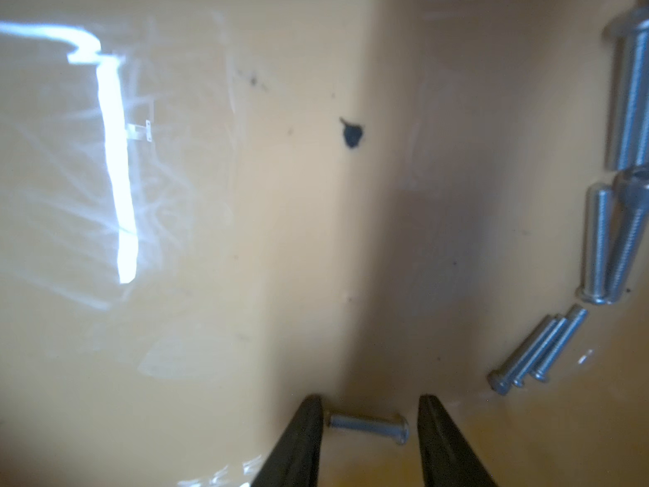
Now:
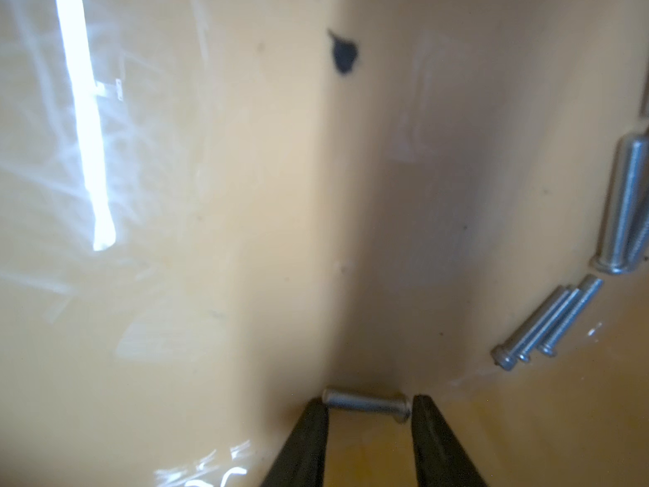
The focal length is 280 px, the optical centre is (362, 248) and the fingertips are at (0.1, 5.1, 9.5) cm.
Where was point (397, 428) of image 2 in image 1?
[397, 449]
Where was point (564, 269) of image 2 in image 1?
[551, 299]
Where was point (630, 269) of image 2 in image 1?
[612, 300]
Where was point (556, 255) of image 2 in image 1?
[542, 287]
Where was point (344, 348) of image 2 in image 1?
[352, 374]
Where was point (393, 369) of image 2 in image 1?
[394, 392]
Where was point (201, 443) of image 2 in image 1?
[217, 458]
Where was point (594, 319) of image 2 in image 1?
[584, 347]
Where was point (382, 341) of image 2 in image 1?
[385, 368]
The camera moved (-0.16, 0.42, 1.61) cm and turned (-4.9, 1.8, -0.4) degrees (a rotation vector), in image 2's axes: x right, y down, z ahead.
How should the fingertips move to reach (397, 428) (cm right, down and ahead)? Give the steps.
Match in image 1: (397, 449)
Lens distortion: small
Without the rotation = (397, 449) rotated by (4.9, -1.8, 0.4) degrees = (385, 414)
Shift in y = 414 − 428 = -14 px
Pixels from centre = 414 − 248 = 166 px
Depth = (focal length × move down − pixels from centre × move ahead) / shift = (280 × 0.42 − 166 × 1.61) / (-14) = (117.6 − 267.26) / (-14) = -149.66 / (-14) = 10.7 cm
Right of the camera ≈ 1.3 cm
Down from the camera ≈ 6.4 cm
Offset = (right, down, depth) − fingertips = (1.3, 6.4, 10.7) − (0.1, 5.1, 9.5) = (1.2, 1.3, 1.2) cm
Between the fingers? maybe
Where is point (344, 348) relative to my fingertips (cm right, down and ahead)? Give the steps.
Match in image 1: (352, 374)
Lens distortion: small
Without the rotation = (352, 374) rotated by (4.9, -1.8, 0.4) degrees = (343, 346)
Shift in y = 346 − 348 = -2 px, too small to triangulate
Estimated depth ≈ 8.3 cm
Right of the camera ≈ -0.5 cm
Down from the camera ≈ 2.8 cm
Offset = (right, down, depth) − fingertips = (-0.5, 2.8, 8.3) − (0.1, 5.1, 9.5) = (-0.6, -2.3, -1.2) cm
Between the fingers? no
